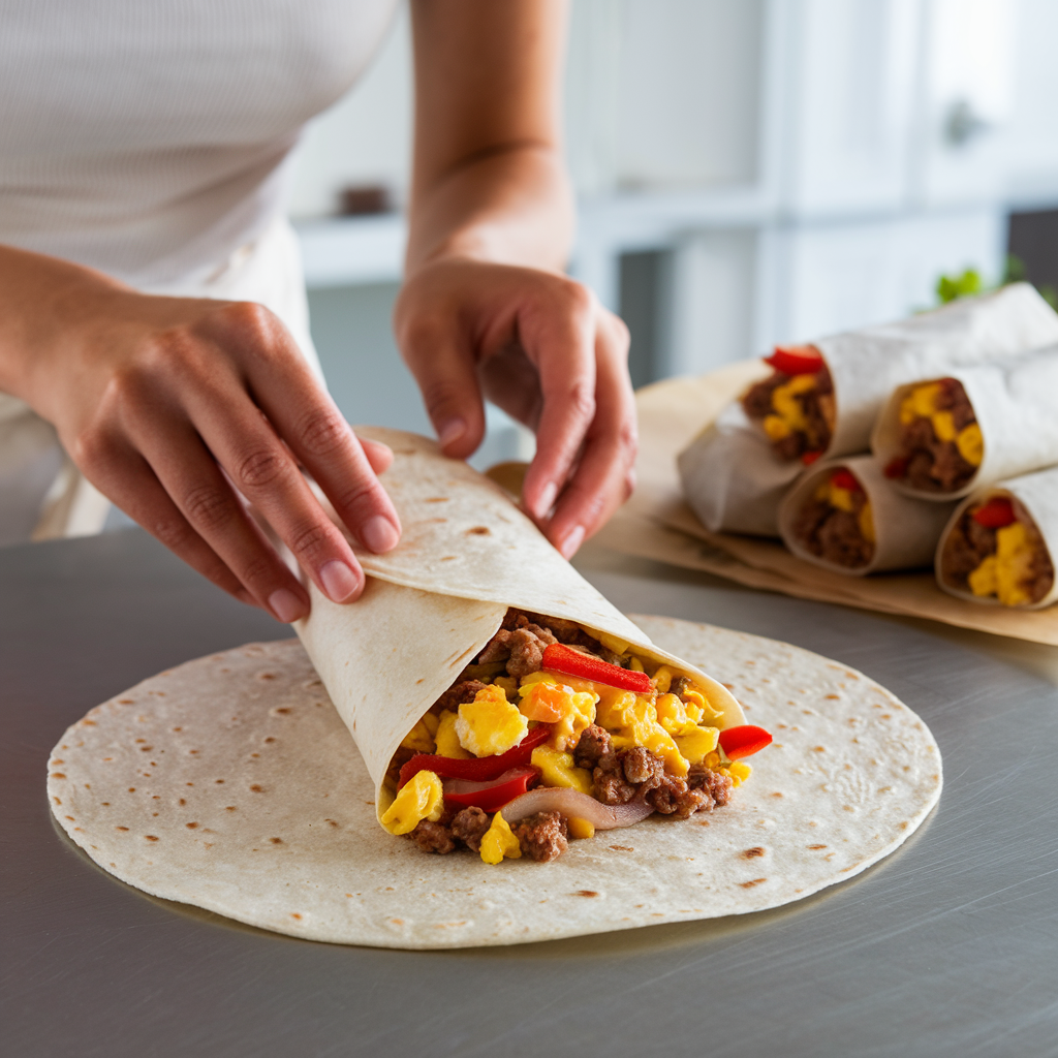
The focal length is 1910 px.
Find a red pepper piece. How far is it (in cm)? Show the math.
Position in the image: (476, 763)
Opposite edges: (400, 777), (550, 736)
Size in the image = √((550 − 400)² + (777 − 736)²) = 156 px
Physical size ≈ 4.9 cm
Distance = focal length × physical size / size in the image = 1910 × 4.9 / 156 = 60.0 cm
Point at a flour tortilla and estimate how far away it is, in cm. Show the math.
Position in the image: (327, 865)
Opposite edges: (54, 813), (936, 795)
Size in the image = √((936 − 54)² + (813 − 795)²) = 882 px
Physical size ≈ 27.6 cm
Distance = focal length × physical size / size in the image = 1910 × 27.6 / 882 = 59.8 cm
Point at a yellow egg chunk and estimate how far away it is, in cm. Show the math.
Position in the image: (490, 723)
Opposite edges: (456, 734), (521, 714)
Size in the image = √((521 − 456)² + (734 − 714)²) = 68 px
Physical size ≈ 2.1 cm
Distance = focal length × physical size / size in the image = 1910 × 2.1 / 68 = 59.0 cm
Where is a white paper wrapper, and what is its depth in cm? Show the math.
Position in the image: (889, 514)
Opposite edges: (787, 496), (939, 536)
Size in the image = √((939 − 787)² + (536 − 496)²) = 157 px
Physical size ≈ 6.9 cm
Distance = focal length × physical size / size in the image = 1910 × 6.9 / 157 = 83.9 cm
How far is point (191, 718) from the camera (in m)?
0.669
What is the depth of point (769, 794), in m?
0.612
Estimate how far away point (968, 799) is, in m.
0.608
